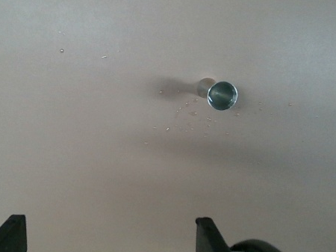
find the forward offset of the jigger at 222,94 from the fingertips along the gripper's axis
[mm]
roughly 318 millimeters
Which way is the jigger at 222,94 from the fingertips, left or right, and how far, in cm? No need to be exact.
right 16 centimeters
